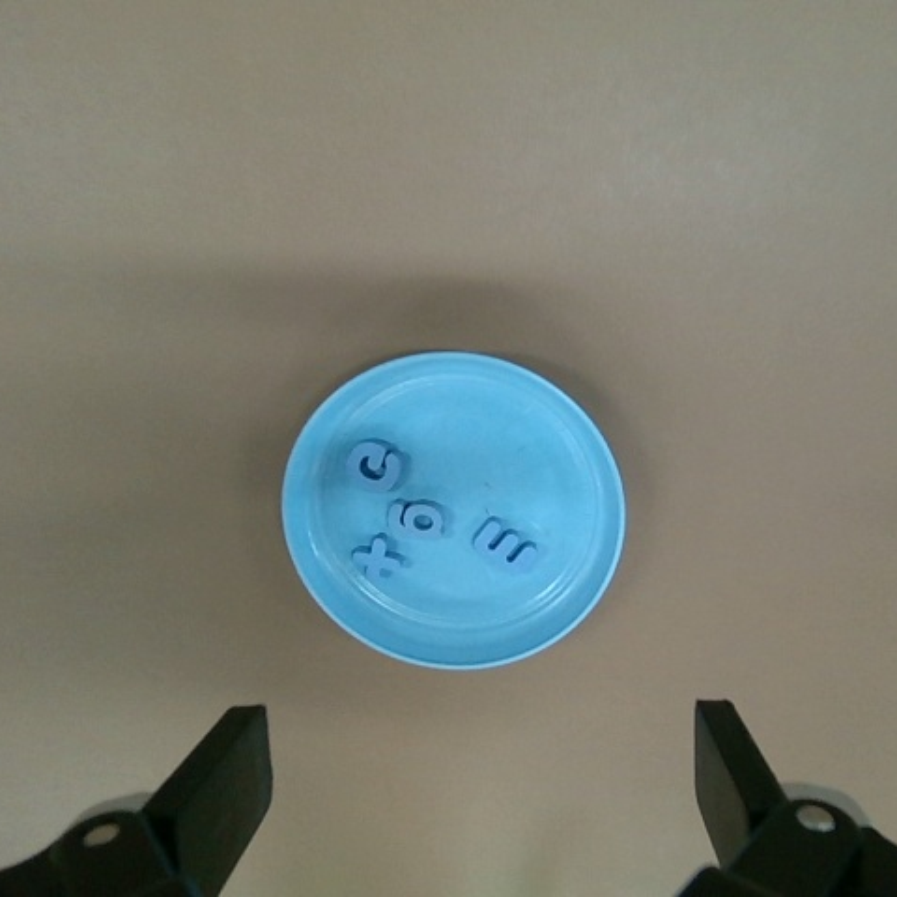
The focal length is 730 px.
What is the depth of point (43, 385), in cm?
41.9
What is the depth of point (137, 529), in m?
0.447
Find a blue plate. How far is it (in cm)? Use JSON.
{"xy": [456, 496], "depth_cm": 43.5}
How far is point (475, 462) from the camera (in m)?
0.428
